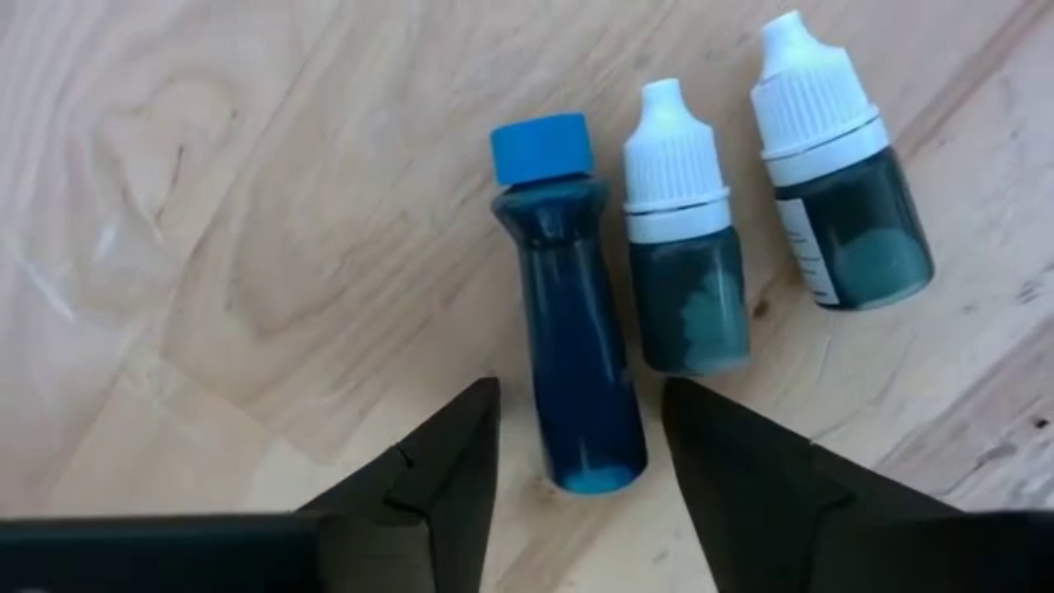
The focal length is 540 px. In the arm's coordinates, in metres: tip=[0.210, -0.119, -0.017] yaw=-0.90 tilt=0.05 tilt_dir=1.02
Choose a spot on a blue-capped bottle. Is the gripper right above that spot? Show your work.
Blue-capped bottle: pixel (567, 313)
Where the gripper would land: (580, 394)
Error right in the image ≈ -0.004 m
Error up in the image ≈ 0.022 m
Image right, in the arm's axes = (cos(yaw), sin(yaw)) = (cos(-0.90), sin(-0.90)) = (0.622, -0.783)
Image up, in the arm's axes = (-sin(yaw), cos(yaw)) = (0.783, 0.622)
Move = error right × image right + error up × image up = -0.004 × (0.622, -0.783) + 0.022 × (0.783, 0.622) = (0.015, 0.017) m
Goal = tip + move = (0.210, -0.119) + (0.015, 0.017) = (0.225, -0.102) m
Length of the move = √(0.015² + 0.017²) = 0.023 m
Lined up (within 0.02 m)? 0.023 ≥ 0.02, so no
